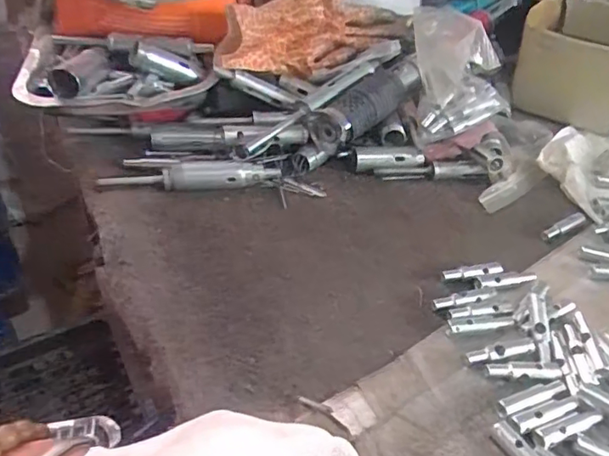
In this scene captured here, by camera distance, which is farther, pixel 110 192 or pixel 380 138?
pixel 380 138

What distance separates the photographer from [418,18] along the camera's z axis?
58.3 cm

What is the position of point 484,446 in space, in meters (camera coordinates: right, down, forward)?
(0.108, 0.131, 0.329)

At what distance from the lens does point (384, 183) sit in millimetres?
528

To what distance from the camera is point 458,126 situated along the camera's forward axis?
0.540 m

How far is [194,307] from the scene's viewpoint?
394mm

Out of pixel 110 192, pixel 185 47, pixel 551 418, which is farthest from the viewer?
pixel 185 47

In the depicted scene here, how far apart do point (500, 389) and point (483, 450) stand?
0.046m

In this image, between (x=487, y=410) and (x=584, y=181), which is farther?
(x=584, y=181)

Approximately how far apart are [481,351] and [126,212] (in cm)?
30.2

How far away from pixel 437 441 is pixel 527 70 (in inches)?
17.81

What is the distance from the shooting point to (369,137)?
1.816ft

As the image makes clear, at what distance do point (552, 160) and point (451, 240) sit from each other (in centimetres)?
15.8

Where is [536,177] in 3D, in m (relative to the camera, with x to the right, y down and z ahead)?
(0.237, -0.051, 0.551)

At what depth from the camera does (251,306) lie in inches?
15.71

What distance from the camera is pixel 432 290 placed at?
42.5 cm

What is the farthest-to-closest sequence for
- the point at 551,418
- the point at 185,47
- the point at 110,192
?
the point at 185,47 > the point at 110,192 > the point at 551,418

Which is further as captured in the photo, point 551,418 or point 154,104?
point 154,104

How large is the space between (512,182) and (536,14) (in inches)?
10.27

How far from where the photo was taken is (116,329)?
2.520 ft

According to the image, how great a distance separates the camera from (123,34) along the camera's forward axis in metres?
0.551

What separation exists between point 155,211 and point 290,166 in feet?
0.429

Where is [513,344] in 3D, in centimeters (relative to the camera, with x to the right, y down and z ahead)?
(14.6, 8.1, 38.2)
